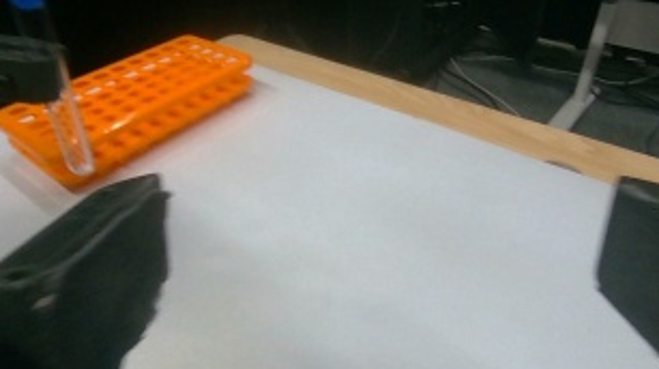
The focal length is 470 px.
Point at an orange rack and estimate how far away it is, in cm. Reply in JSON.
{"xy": [159, 89], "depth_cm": 47.9}
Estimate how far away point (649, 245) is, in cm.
7.8
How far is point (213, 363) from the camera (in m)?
0.288
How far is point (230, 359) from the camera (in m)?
0.290
